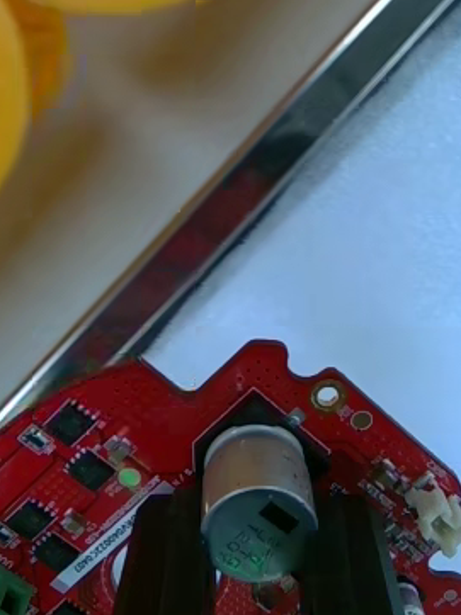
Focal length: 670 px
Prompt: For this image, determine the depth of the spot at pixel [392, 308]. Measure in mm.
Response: Roughly 191 millimetres

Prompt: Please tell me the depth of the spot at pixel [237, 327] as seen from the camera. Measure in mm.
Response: Roughly 193 millimetres

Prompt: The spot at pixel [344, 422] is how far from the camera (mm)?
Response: Roughly 115 millimetres

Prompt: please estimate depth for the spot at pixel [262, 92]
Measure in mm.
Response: Roughly 167 millimetres

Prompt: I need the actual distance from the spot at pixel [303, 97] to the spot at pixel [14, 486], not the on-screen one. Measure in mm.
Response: Roughly 92 millimetres

